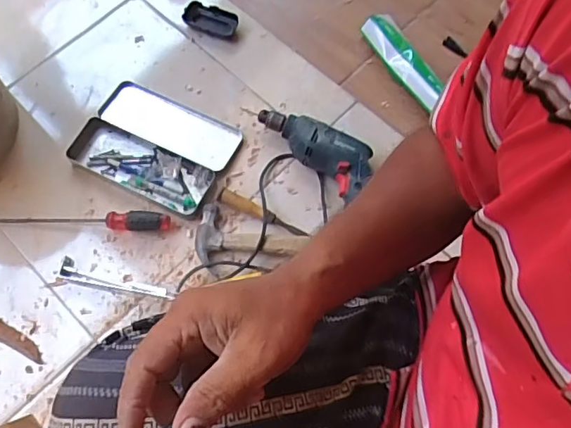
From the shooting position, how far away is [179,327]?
321 millimetres

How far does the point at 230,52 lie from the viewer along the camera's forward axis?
102.0 cm

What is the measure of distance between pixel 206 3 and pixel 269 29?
0.443ft

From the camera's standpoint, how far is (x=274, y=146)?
94.8 centimetres

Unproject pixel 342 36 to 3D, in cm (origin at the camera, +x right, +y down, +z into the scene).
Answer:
(12.5, -39.3, 117.2)

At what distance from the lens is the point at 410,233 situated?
0.441 meters

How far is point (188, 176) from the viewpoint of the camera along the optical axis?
0.913 metres

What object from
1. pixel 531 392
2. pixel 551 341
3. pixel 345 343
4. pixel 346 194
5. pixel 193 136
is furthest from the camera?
pixel 193 136

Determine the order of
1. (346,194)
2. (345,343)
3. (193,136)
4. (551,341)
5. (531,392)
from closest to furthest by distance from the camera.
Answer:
(551,341) → (531,392) → (345,343) → (346,194) → (193,136)

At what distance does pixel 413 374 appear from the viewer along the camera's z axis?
16.80 inches

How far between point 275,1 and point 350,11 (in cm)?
16.7

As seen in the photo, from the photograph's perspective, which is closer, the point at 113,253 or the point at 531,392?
the point at 531,392

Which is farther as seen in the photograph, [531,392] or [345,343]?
[345,343]

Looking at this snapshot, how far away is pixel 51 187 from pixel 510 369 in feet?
2.638

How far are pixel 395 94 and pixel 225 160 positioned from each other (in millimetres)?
359

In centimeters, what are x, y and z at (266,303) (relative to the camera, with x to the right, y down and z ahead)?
(-1.2, 5.6, 33.2)

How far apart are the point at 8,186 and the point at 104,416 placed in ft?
2.143

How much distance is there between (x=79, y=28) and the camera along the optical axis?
1.088 meters

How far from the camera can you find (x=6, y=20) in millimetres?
1188

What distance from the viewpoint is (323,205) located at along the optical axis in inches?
35.76

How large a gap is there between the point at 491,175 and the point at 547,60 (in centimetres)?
12.6

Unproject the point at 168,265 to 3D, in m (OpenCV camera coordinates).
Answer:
(-0.194, 0.086, 0.865)

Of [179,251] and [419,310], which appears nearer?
[419,310]
